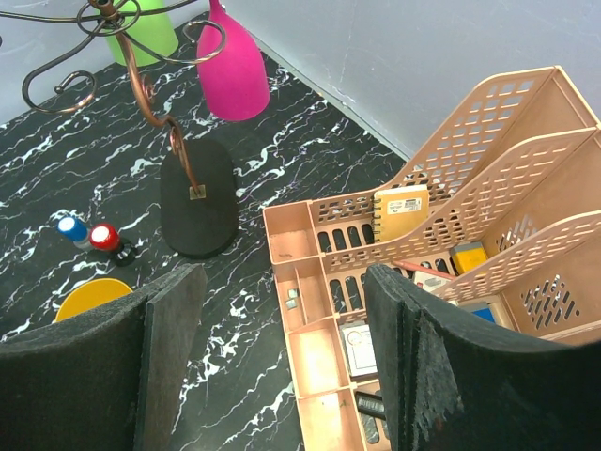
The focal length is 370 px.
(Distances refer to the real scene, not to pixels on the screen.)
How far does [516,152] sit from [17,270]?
0.69m

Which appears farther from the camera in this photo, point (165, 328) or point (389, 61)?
point (389, 61)

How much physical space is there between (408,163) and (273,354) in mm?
313

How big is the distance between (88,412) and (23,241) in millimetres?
649

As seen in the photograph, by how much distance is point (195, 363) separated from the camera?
503mm

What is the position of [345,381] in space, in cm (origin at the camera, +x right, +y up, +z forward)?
(5.2, -18.0, 43.3)

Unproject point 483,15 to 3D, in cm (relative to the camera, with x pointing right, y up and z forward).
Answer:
(21.9, 25.6, 43.9)

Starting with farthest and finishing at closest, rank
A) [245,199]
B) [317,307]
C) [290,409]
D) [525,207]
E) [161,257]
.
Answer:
[245,199]
[161,257]
[317,307]
[290,409]
[525,207]

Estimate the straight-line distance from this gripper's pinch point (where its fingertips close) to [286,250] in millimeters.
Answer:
422

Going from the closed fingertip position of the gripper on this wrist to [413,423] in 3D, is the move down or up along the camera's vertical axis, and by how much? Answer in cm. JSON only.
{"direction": "down", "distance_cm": 3.5}

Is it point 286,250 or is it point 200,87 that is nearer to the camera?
point 286,250

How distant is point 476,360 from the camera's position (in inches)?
2.54

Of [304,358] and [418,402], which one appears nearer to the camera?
[418,402]

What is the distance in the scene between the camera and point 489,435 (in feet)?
0.21

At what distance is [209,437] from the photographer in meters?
0.46

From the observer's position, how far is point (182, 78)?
73.5 cm

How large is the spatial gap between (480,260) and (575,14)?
12.34 inches

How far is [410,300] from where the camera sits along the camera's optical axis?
101 millimetres

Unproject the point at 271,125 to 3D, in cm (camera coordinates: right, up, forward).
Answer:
(-5.4, 19.1, 68.3)

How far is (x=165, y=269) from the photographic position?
1.839 ft

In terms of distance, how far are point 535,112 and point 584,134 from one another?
0.08m

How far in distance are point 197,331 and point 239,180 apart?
0.836ft

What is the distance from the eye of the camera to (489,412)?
0.06 m

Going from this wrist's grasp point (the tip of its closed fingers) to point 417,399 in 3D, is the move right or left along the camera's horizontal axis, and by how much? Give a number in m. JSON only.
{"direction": "right", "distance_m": 0.038}

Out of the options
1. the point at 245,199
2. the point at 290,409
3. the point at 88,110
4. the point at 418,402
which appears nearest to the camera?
the point at 418,402

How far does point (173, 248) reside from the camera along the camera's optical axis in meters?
0.56

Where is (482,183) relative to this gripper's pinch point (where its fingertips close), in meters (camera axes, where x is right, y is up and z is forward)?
(0.199, 0.064, 0.238)
